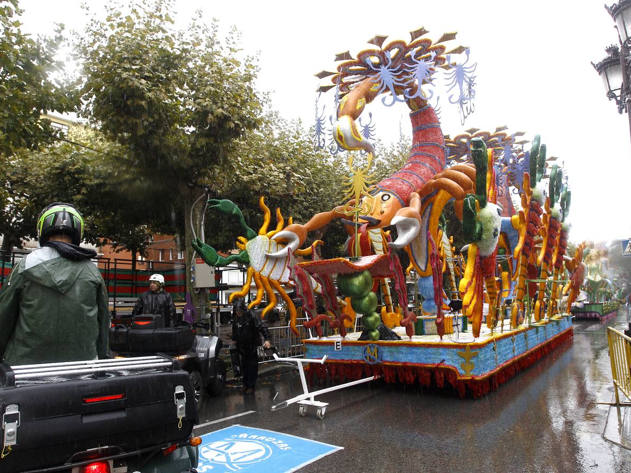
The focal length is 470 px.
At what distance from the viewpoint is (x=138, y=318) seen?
6.94 meters

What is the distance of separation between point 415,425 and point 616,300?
34.3 meters

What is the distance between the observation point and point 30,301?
9.96 ft

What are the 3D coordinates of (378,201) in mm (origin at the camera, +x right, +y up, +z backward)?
(1239, 684, -9135)

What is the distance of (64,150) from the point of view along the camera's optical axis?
51.7 ft

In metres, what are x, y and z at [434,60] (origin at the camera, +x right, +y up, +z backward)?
(2.27, 3.37, -8.97)

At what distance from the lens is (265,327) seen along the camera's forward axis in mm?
8467

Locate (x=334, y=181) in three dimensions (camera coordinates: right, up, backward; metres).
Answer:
(0.78, 2.22, -18.91)

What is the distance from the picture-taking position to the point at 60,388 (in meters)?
2.52

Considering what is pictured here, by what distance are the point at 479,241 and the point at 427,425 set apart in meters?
3.44

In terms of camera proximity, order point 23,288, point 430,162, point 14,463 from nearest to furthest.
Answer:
point 14,463
point 23,288
point 430,162

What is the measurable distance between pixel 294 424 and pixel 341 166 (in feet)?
49.7

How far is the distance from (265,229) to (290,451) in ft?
14.6

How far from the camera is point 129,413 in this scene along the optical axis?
271 centimetres

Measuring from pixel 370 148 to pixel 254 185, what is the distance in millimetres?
6077

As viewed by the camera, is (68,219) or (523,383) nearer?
(68,219)

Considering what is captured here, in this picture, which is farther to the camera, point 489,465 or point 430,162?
point 430,162

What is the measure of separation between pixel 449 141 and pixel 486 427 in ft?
31.4

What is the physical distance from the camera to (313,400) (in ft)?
22.8

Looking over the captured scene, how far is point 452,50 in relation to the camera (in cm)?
874

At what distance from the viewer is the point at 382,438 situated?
565cm

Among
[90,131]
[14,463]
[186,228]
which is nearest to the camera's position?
[14,463]
